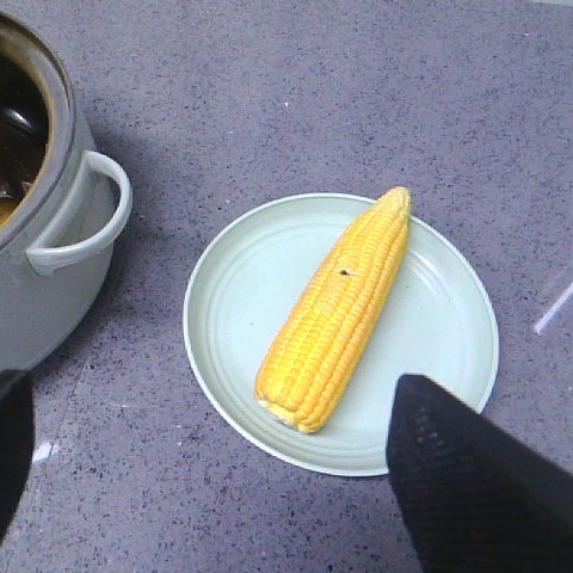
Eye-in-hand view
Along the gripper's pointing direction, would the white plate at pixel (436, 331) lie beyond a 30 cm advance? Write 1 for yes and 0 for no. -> 0
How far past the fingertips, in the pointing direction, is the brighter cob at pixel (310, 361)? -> 19.4 cm
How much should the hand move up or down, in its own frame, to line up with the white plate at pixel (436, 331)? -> 10.9 cm down
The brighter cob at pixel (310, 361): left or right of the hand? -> right
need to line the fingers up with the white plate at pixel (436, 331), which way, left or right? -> right
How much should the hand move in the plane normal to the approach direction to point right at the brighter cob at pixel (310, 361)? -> 5.4 cm to the right, 10.0 cm down
